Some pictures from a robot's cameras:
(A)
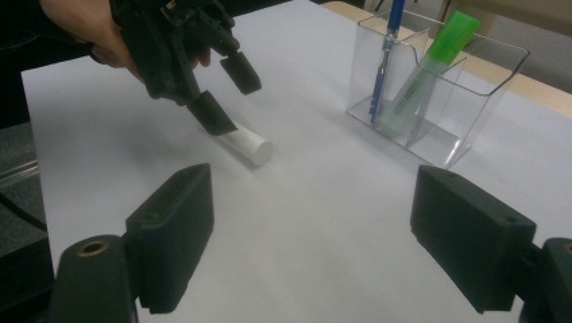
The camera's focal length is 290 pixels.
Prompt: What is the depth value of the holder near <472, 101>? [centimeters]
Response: I'd estimate 22.0 centimeters.

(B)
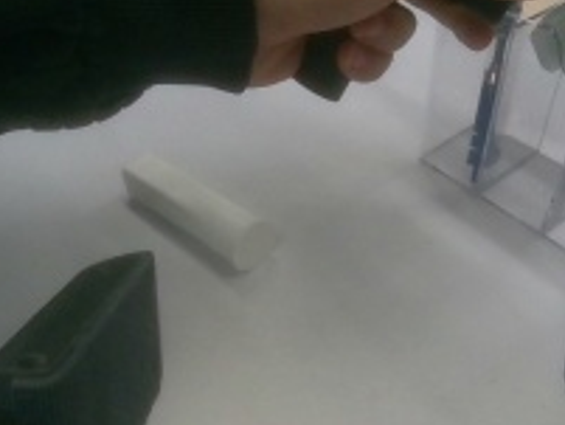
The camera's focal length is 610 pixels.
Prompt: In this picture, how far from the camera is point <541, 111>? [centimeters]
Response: Point <541, 111> sits about 26.7 centimeters away.

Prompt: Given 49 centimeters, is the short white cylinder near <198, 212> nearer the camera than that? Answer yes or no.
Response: yes

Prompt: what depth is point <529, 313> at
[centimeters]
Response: Its depth is about 26.7 centimeters.

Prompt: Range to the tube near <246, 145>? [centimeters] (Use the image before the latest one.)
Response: Somewhere near 27.7 centimeters.

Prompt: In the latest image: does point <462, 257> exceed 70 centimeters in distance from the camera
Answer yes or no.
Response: no

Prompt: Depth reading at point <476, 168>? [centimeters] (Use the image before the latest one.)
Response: About 27.8 centimeters from the camera.

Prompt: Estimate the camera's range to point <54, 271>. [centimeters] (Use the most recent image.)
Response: It's about 29.7 centimeters away.

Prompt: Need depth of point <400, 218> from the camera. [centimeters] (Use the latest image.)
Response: 31.5 centimeters.

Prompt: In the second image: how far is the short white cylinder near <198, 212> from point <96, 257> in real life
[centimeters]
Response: Best guess: 5.6 centimeters.

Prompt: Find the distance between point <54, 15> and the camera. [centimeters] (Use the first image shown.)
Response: Roughly 22.8 centimeters from the viewpoint.

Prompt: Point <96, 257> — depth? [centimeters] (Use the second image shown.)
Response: Point <96, 257> sits about 30.3 centimeters away.

